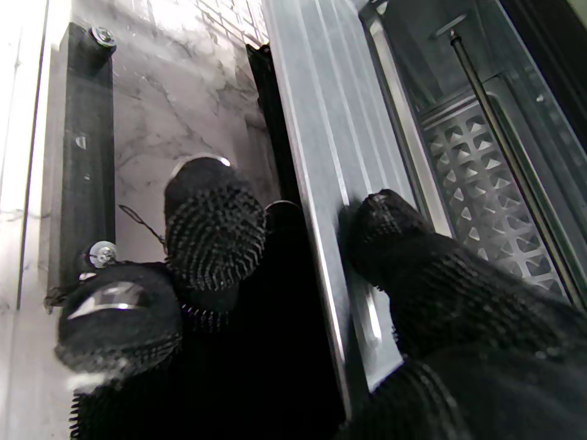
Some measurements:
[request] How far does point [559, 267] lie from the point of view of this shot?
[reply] 25.6 centimeters
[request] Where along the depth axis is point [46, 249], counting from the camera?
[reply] 12.8 centimeters
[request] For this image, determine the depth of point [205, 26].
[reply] 27.2 centimeters
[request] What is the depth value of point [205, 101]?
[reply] 23.7 centimeters
